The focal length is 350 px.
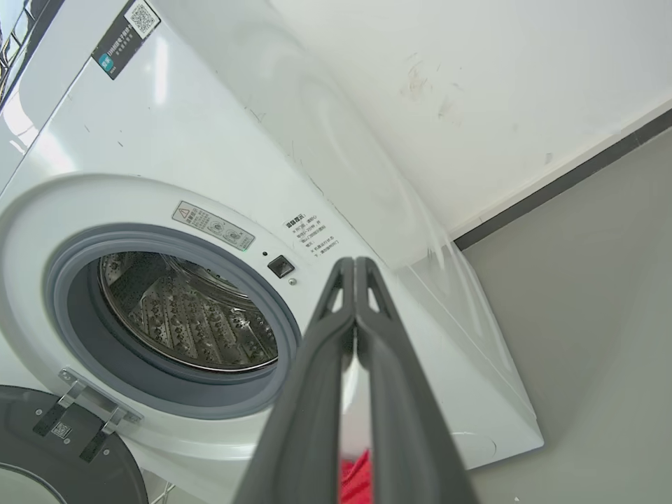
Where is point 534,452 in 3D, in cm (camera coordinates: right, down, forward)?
(30.9, 31.4, 51.7)

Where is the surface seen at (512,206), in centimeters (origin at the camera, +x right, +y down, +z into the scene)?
(48.8, -12.8, 93.2)

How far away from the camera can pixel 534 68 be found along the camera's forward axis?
76.5 cm

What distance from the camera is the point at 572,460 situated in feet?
1.555

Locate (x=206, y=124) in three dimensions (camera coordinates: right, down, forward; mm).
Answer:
(-109, -107, 293)

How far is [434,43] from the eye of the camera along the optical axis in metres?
0.773

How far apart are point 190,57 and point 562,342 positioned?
2.329 ft

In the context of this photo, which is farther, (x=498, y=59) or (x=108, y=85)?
(x=498, y=59)

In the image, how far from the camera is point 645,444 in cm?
42.7

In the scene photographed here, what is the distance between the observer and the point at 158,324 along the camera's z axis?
747mm

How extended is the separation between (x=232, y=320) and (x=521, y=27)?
3.153 ft

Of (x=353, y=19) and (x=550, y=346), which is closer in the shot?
(x=550, y=346)

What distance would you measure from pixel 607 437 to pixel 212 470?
2.072 ft

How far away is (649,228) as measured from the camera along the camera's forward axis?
0.644 meters

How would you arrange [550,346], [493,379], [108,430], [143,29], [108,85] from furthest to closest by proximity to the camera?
[550,346] > [108,430] > [493,379] > [108,85] > [143,29]

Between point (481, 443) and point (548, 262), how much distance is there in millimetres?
463

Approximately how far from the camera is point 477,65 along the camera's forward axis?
0.782m

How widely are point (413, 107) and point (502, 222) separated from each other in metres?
0.417

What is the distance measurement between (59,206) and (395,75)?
0.734 m

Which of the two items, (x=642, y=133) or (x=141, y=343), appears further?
(x=642, y=133)

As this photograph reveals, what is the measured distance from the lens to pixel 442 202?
971 mm

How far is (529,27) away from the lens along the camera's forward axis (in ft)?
2.387

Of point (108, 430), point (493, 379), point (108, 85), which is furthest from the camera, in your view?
point (108, 430)
